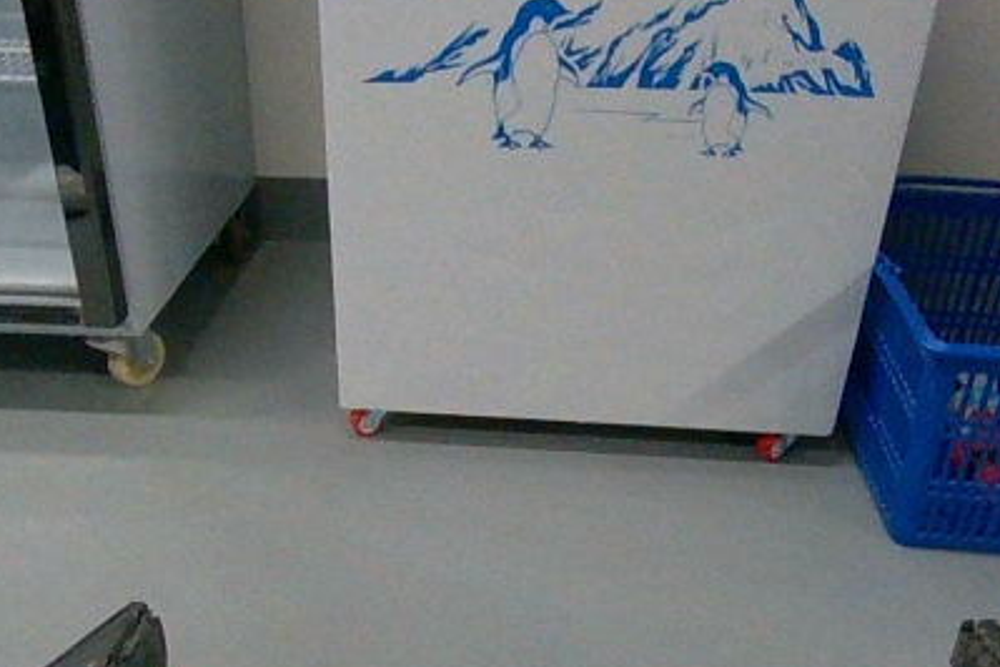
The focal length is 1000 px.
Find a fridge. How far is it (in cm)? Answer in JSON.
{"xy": [625, 48], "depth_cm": 83.0}
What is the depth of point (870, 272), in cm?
91.9
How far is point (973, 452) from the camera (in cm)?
87.2
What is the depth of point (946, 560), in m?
0.91
